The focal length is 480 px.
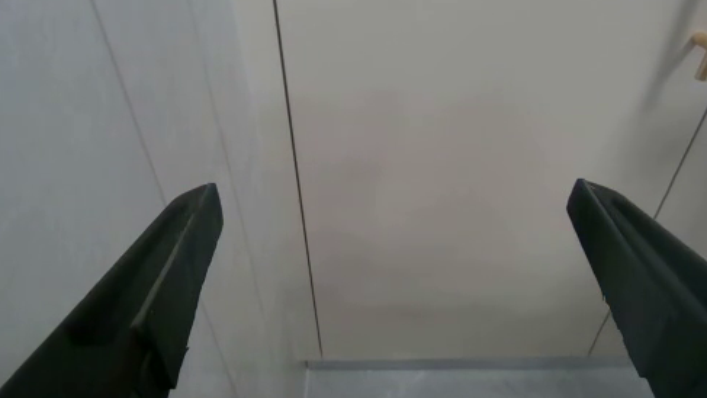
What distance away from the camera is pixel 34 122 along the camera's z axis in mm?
154

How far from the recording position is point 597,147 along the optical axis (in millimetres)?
461

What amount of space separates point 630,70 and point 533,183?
136 mm

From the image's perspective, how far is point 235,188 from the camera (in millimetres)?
373

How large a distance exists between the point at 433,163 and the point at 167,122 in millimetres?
280

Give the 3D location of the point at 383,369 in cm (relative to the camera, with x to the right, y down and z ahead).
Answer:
(5.1, 28.7, 78.2)

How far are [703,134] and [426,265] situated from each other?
0.31 meters

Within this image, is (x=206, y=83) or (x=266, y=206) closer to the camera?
(x=206, y=83)

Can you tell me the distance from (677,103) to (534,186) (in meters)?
0.15

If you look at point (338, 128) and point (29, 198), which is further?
point (338, 128)

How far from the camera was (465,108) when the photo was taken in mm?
430

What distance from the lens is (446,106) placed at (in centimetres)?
42.8

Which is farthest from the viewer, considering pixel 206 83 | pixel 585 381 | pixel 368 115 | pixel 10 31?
pixel 585 381

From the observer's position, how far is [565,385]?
765 mm

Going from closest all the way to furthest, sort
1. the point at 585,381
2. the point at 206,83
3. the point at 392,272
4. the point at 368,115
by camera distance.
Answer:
the point at 206,83, the point at 368,115, the point at 392,272, the point at 585,381

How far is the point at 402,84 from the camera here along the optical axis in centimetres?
41.3

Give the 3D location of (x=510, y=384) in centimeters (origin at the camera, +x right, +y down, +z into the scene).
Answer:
(26.2, 30.9, 76.9)

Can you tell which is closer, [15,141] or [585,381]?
[15,141]

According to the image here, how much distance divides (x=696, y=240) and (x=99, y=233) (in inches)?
24.49

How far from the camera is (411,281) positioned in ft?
1.91

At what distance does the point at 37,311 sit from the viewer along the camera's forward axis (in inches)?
6.09

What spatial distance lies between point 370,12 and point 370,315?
0.39 m

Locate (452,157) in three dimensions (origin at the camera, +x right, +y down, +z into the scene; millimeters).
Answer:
(96, -40, 462)
